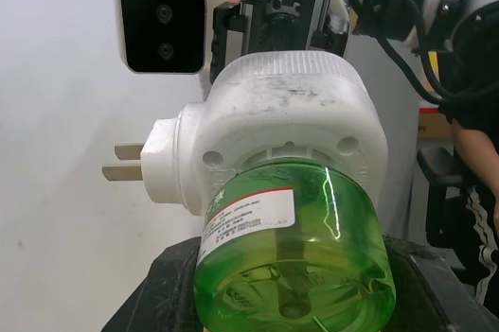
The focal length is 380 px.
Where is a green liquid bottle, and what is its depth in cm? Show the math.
Location: (295, 282)
Opposite edges: (199, 257), (386, 257)
Size in the image = 386 − 199 = 187 px
Physical size ≈ 3.6 cm
Depth = focal length × physical size / size in the image = 380 × 3.6 / 187 = 7.3 cm
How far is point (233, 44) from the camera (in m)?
0.16
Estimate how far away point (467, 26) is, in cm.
22.6
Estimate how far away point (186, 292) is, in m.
0.07
